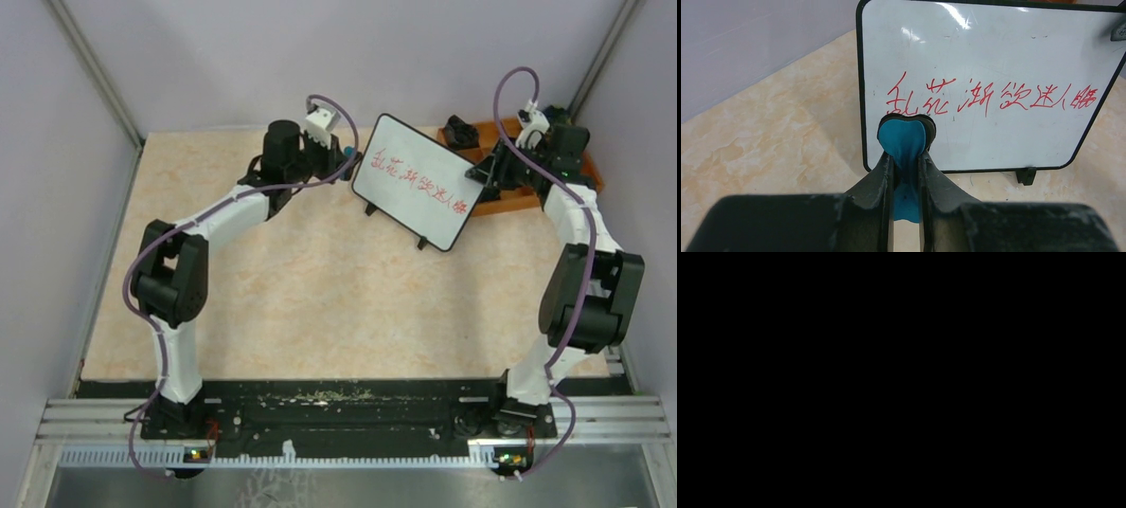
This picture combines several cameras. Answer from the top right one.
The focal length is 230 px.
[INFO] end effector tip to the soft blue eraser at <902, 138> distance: 25 mm.
